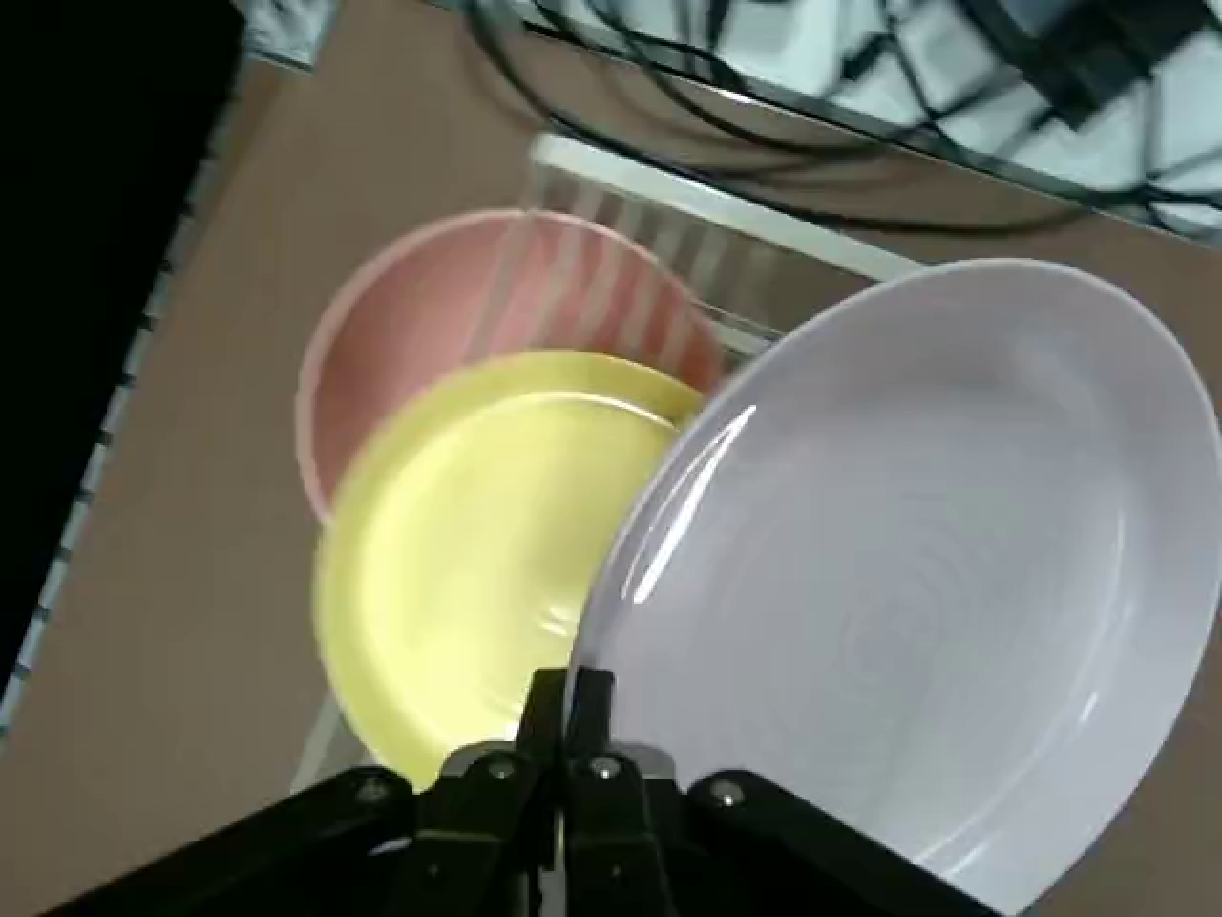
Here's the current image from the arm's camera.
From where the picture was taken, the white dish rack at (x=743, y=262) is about 0.47 metres away.
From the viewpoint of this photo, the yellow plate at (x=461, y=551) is 0.31 metres away.
